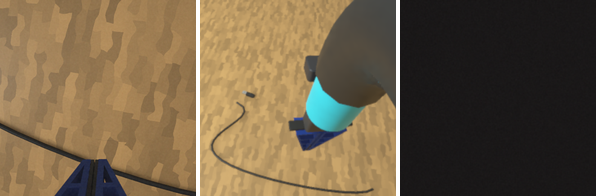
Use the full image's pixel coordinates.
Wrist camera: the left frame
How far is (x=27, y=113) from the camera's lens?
0.240 m

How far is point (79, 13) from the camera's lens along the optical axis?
0.692ft

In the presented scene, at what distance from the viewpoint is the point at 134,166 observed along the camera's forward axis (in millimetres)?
233

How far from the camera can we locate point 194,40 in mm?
200

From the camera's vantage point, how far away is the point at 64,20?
0.214 metres

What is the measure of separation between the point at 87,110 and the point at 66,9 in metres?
0.102

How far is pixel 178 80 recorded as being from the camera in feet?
0.686

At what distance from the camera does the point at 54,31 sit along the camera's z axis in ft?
0.715

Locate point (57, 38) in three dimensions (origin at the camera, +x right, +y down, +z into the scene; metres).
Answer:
(-0.040, -0.059, 0.219)

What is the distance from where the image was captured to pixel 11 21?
0.730 ft

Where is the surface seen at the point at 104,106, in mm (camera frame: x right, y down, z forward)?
(7, 8, 225)

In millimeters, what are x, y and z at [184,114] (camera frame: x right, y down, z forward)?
(84, 16, 215)

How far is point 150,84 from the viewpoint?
21.4 cm
